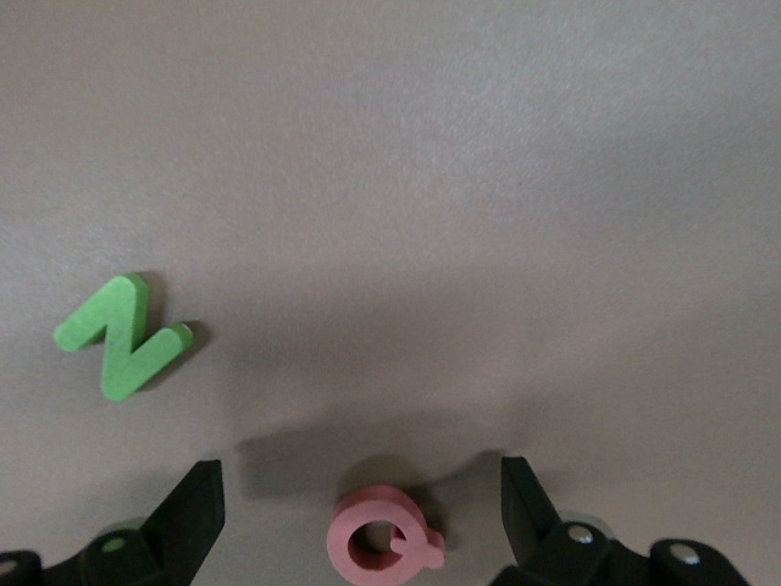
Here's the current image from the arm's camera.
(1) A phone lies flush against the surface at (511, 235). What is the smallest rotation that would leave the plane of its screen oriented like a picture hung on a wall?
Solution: 90 degrees
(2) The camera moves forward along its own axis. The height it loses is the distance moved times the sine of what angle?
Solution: 82 degrees
